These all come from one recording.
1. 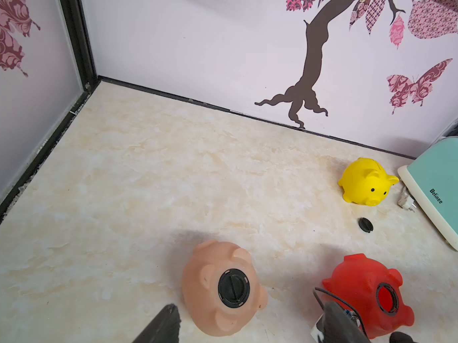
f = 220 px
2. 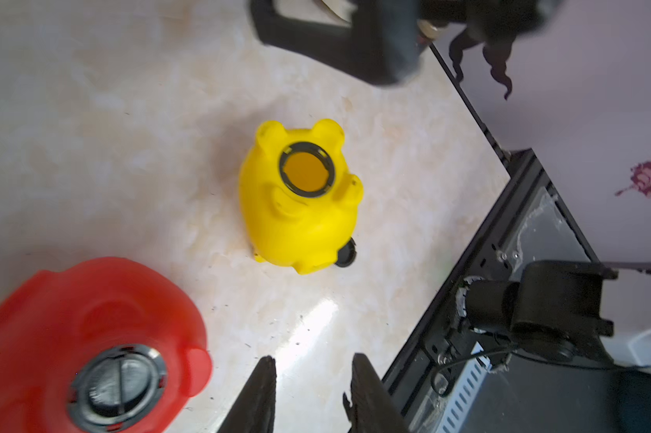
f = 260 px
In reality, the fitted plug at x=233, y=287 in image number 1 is 0.043 m wide.
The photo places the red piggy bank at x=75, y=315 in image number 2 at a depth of 0.134 m.
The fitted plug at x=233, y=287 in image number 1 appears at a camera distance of 0.286 m.
